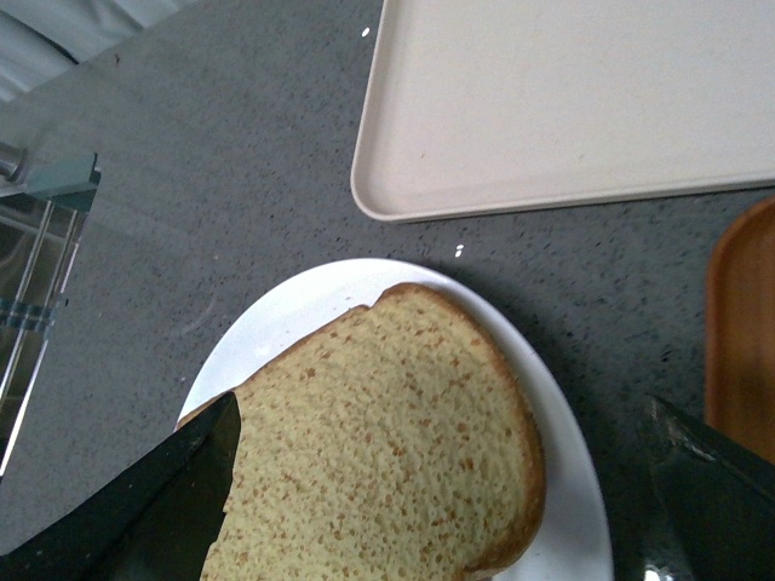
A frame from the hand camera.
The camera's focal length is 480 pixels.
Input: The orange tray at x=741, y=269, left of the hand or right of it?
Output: right
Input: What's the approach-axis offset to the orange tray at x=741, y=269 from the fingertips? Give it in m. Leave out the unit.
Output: 0.059
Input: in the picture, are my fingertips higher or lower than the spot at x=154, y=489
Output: higher
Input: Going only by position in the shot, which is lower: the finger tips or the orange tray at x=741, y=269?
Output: the finger tips
